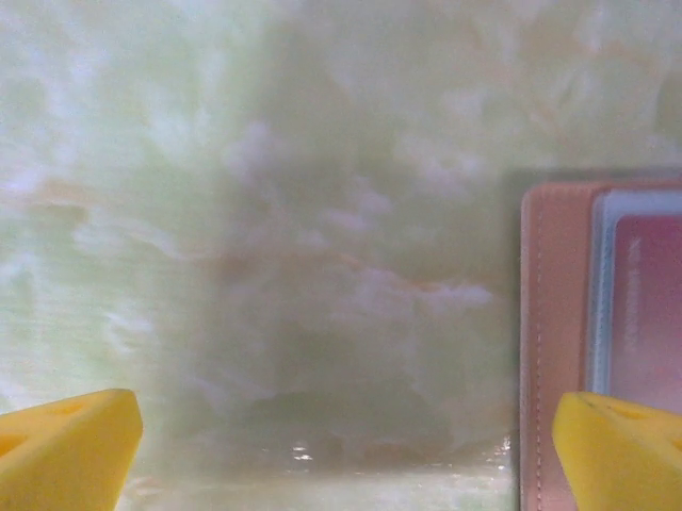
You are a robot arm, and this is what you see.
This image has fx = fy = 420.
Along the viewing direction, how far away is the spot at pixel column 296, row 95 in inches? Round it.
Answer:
4 inches
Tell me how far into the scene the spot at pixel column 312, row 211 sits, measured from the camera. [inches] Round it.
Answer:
4 inches
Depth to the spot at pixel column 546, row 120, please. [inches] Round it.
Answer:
4 inches
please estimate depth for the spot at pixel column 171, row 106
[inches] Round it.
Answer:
4 inches
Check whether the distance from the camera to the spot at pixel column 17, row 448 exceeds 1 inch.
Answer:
Yes
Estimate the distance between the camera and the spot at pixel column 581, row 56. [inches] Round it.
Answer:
4 inches
